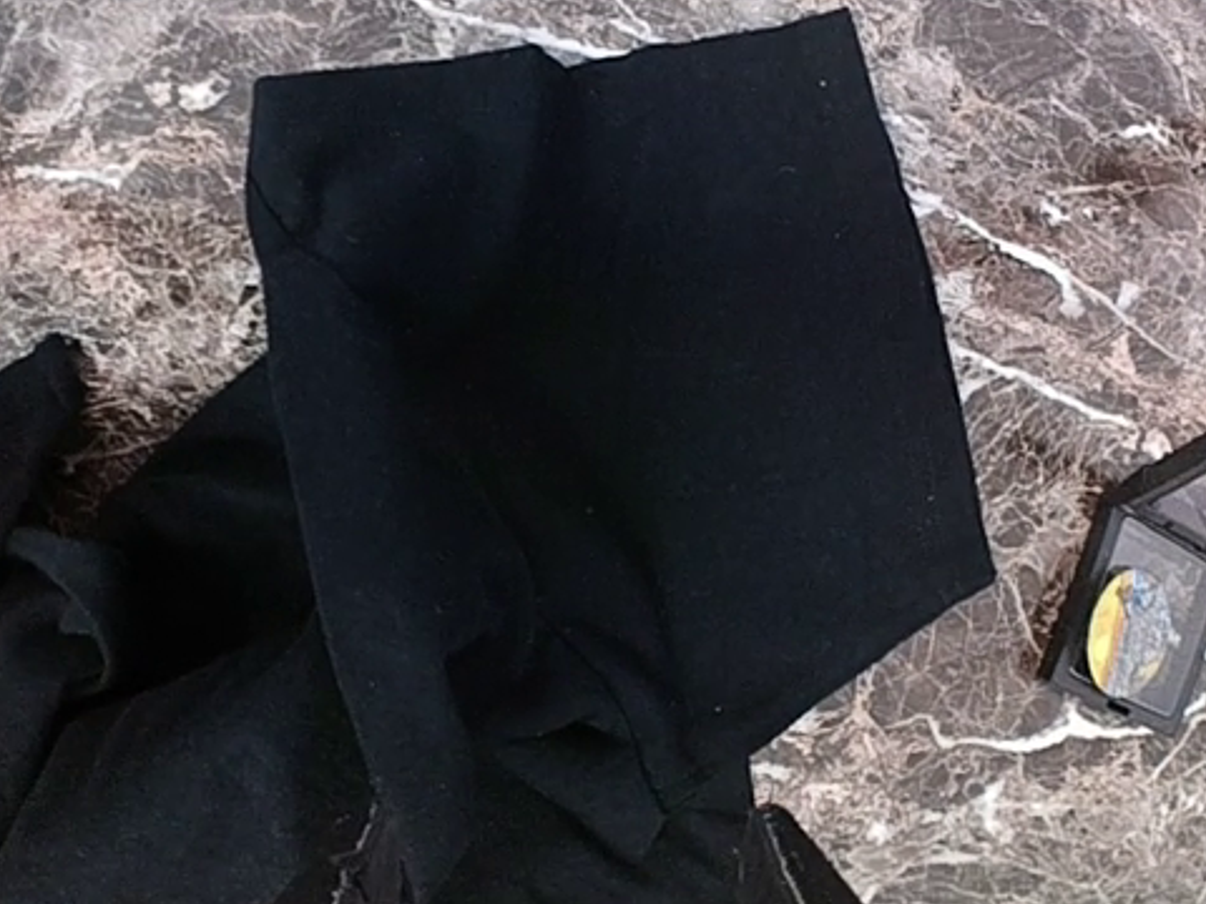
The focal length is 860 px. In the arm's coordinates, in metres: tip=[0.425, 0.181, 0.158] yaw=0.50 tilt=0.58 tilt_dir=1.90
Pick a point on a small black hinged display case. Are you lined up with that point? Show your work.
Small black hinged display case: at (1174, 536)
Spot straight below the gripper: (523, 673)
Error right in the picture ~ 0.226 m
Error up in the picture ~ 0.024 m
Picture right, in the arm's axes = (cos(yaw), sin(yaw)) = (cos(0.50), sin(0.50)) = (0.878, 0.479)
Picture up, in the arm's axes = (-sin(yaw), cos(yaw)) = (-0.479, 0.878)
Move = error right * picture right + error up * picture up = 0.226 * (0.878, 0.479) + 0.024 * (-0.479, 0.878) = (0.187, 0.129) m
New position = tip + move = (0.425, 0.181) + (0.187, 0.129) = (0.612, 0.310) m
Distance to move = sqrt(0.187**2 + 0.129**2) = 0.227 m
Lined up (within 0.02 m)? 0.227 >= 0.02, so no
